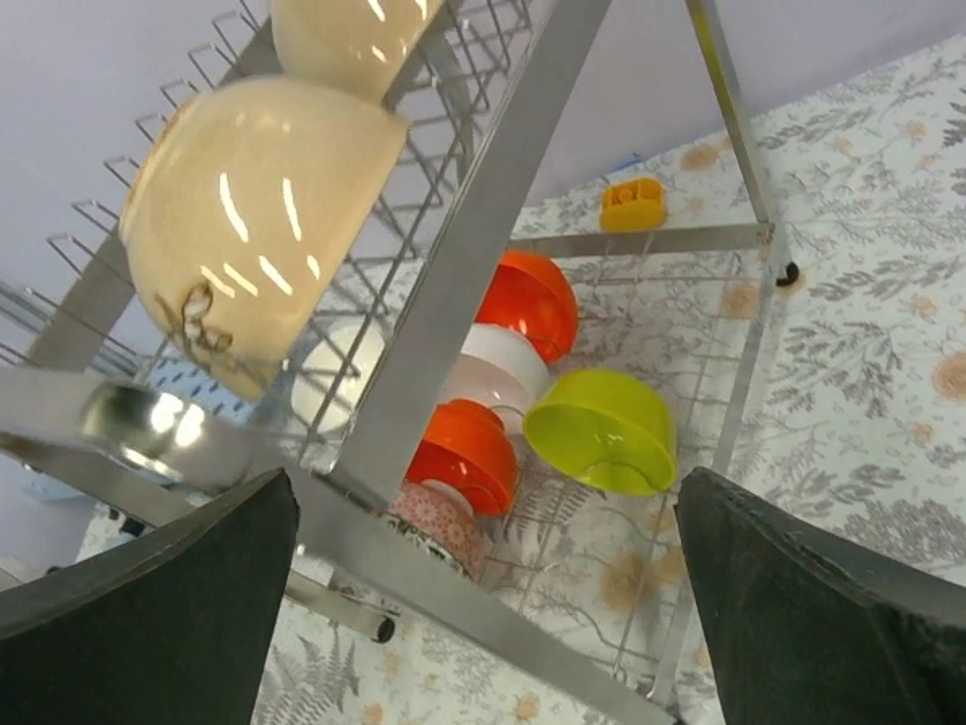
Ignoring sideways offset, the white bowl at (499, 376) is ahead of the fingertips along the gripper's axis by twenty-seven centimetres.
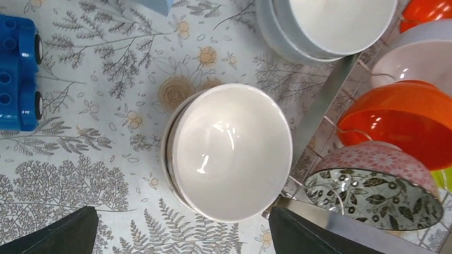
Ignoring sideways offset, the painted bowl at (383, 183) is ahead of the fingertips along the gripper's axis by eleven centimetres.
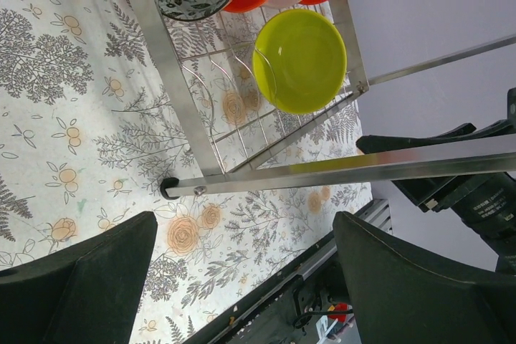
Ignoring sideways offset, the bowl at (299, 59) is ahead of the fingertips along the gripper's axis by twenty-five centimetres.
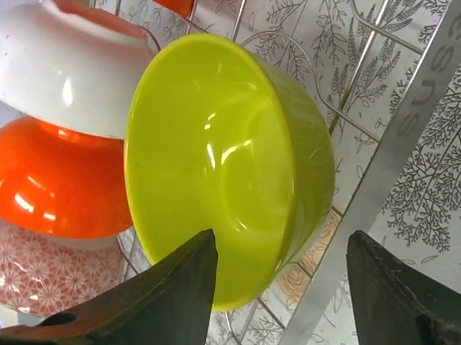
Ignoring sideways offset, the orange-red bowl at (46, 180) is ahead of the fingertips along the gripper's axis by nine centimetres.
